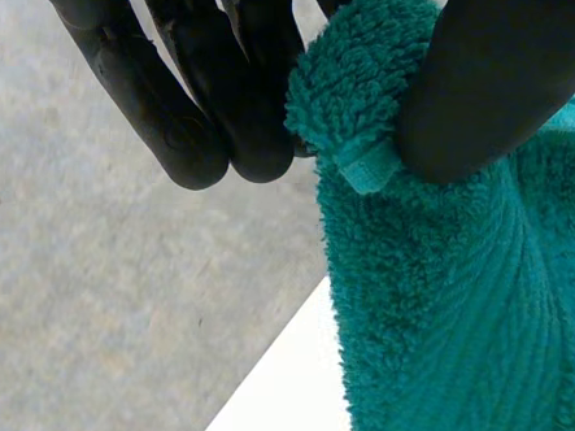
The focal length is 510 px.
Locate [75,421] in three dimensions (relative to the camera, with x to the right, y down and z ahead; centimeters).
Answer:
(-24.9, 24.3, 62.9)

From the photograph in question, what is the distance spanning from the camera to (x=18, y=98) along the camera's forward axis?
1.909 ft

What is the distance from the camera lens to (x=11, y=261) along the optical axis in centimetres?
59.4

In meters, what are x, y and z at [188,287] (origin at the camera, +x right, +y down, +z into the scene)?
(-0.126, 0.092, 0.669)

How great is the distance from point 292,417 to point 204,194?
29.0 cm

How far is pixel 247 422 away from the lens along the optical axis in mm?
627

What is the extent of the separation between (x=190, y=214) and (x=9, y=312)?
0.23 meters

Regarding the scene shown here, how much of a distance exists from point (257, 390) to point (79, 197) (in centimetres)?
32.2

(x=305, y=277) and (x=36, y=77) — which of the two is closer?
(x=36, y=77)

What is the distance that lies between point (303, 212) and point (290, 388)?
0.24 m

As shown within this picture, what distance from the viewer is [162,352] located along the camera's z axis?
2.169ft

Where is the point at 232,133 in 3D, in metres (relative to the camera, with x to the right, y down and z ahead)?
(-0.013, -0.021, 0.126)

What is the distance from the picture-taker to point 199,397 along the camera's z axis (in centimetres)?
68.1

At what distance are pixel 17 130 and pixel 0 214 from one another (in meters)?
0.10

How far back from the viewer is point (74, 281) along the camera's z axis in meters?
0.62

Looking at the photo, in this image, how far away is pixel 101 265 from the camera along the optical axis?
24.71 inches

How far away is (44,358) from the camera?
61.3 centimetres

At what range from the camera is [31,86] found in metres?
0.58

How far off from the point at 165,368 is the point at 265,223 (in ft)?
0.73
